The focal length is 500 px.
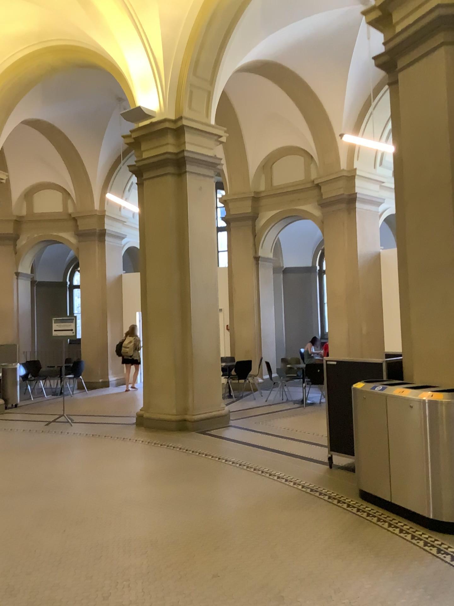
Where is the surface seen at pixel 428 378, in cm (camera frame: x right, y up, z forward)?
(180, -73, 450)

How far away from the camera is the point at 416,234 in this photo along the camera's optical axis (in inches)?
183

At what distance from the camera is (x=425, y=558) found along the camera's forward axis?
10.7ft

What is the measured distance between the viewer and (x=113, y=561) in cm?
338

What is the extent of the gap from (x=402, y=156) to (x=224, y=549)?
3677mm

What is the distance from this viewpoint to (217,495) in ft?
15.0

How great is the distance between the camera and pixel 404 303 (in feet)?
15.7

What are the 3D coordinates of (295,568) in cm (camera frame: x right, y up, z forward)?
(44, -172, 319)

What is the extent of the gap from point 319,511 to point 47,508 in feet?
7.49

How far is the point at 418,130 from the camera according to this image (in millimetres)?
4574

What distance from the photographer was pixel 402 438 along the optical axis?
3904 mm

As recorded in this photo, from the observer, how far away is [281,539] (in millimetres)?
3598

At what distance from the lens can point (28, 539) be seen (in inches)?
146

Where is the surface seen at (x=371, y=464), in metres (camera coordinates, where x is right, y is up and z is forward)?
(1.21, -1.40, 4.21)
